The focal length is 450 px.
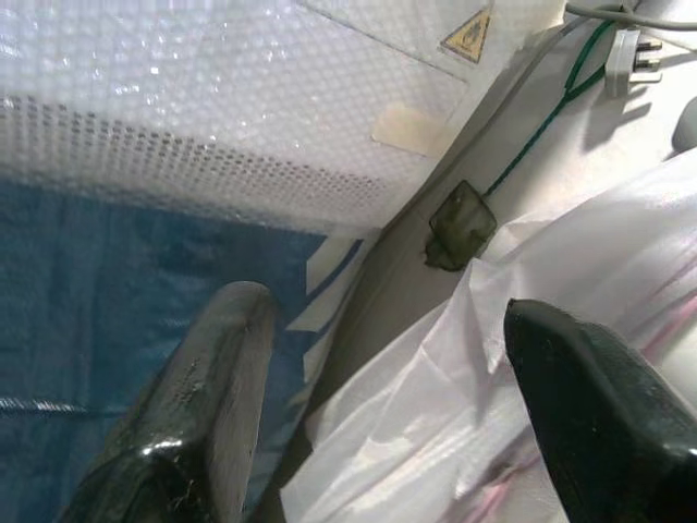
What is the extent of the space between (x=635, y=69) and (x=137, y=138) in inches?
16.21

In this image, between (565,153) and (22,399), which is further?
(565,153)

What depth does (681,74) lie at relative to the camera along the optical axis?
0.369 metres

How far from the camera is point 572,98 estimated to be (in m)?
0.444

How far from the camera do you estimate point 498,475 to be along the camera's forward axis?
1.328 ft

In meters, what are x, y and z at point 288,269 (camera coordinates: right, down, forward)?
(-0.067, 0.009, 0.452)

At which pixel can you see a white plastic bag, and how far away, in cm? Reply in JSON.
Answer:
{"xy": [490, 414], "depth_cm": 41.2}

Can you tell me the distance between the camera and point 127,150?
0.295 metres

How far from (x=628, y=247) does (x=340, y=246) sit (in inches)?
10.34

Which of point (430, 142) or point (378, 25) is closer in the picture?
point (378, 25)

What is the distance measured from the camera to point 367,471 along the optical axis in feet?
1.693

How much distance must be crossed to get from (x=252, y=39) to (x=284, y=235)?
0.621ft

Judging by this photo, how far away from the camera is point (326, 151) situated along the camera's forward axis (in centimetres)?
36.2

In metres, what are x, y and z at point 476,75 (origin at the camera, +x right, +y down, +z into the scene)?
(0.105, -0.158, 0.376)

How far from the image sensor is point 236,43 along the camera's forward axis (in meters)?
0.269

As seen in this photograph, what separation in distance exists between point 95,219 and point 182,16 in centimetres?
16.6

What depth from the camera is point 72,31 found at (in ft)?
0.776

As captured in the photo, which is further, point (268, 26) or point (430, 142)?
point (430, 142)
